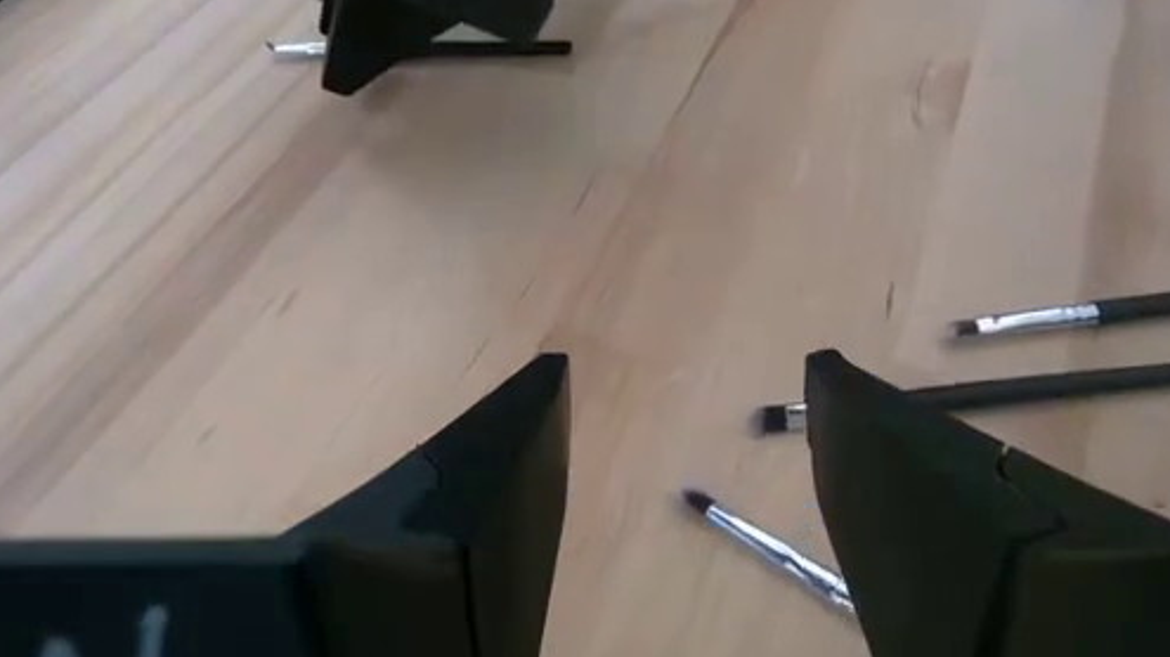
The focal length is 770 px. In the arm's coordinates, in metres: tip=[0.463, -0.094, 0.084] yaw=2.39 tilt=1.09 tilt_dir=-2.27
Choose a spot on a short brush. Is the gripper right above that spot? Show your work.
Short brush: at (769, 551)
Going straight down, the gripper lands at: (703, 598)
Offset right in the image ≈ 0.016 m
Offset up in the image ≈ 0.009 m
Image right, in the arm's axes = (cos(yaw), sin(yaw)) = (cos(2.39), sin(2.39)) = (-0.731, 0.683)
Image up, in the arm's axes = (-sin(yaw), cos(yaw)) = (-0.683, -0.731)
Move = offset right × image right + offset up × image up = 0.016 × (-0.731, 0.683) + 0.009 × (-0.683, -0.731) = (-0.018, 0.004) m
Target = tip + move = (0.463, -0.094) + (-0.018, 0.004) = (0.445, -0.090) m
Length of the move = √((-0.018)² + 0.004²) = 0.018 m
Lined up (within 0.02 m)? 0.018 < 0.02, so yes
